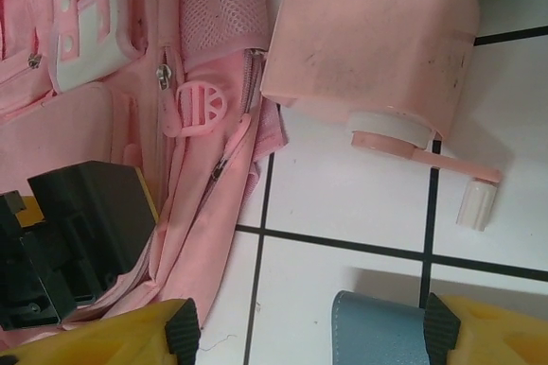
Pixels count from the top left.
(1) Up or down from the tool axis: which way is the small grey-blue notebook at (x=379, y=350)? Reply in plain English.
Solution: It's down in the gripper's frame.
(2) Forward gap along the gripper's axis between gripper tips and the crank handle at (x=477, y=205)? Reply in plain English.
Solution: The crank handle at (x=477, y=205) is 2.8 inches ahead.
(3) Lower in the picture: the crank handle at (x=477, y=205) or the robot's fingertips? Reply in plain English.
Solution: The robot's fingertips are lower in the picture.
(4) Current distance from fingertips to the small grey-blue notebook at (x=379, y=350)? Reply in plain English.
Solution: My estimate: 3.2 inches.
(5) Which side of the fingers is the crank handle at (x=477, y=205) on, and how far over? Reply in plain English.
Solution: 2.9 inches to the right or so.
